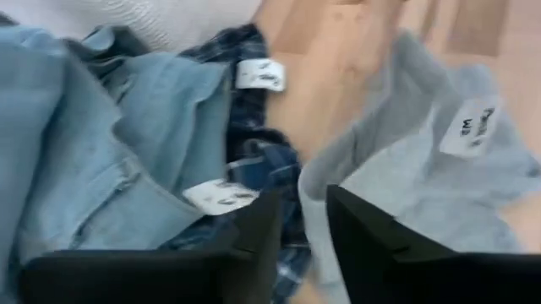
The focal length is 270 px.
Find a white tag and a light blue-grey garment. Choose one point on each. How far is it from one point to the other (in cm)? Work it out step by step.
White tag: at (259, 72), depth: about 28.7 cm
Light blue-grey garment: at (442, 191), depth: about 20.3 cm
Gap in the image plane: about 18.1 cm
Depth gap = 28.7 - 20.3 = 8.4 cm
Straight-line distance = sqrt(gap in the image plane^2 + depth gap^2) = sqrt(18.1^2 + 8.4^2) = 20.0 cm
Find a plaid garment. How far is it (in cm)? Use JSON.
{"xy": [264, 165], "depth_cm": 21.6}
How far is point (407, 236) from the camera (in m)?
0.07
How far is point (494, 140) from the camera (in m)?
0.20
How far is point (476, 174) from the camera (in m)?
0.20
